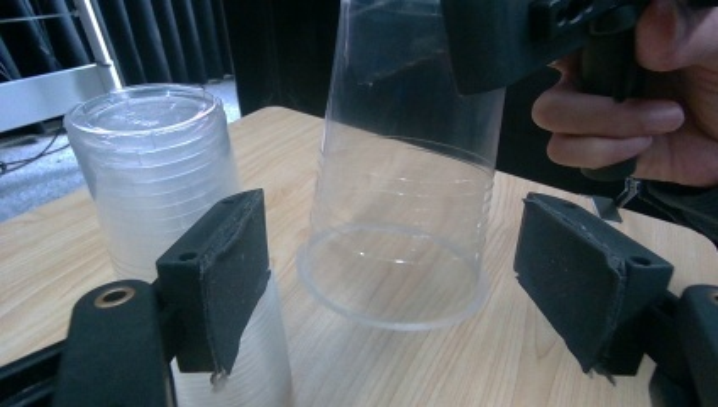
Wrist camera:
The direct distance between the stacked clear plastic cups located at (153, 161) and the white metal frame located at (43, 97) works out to 168.0 centimeters.
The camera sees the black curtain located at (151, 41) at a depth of 188.6 centimeters.
